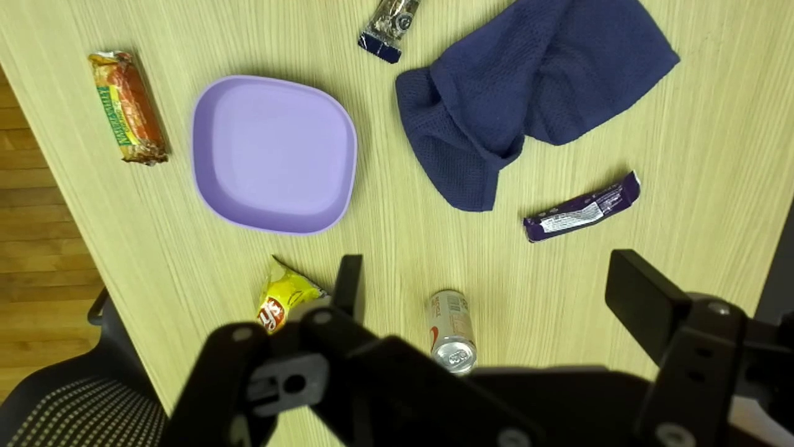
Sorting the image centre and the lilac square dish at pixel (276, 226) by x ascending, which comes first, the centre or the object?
The object
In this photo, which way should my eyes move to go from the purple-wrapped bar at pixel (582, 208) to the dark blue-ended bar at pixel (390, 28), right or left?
Left
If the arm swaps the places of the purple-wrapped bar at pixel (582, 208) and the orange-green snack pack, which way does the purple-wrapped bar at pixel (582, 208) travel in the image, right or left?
Left
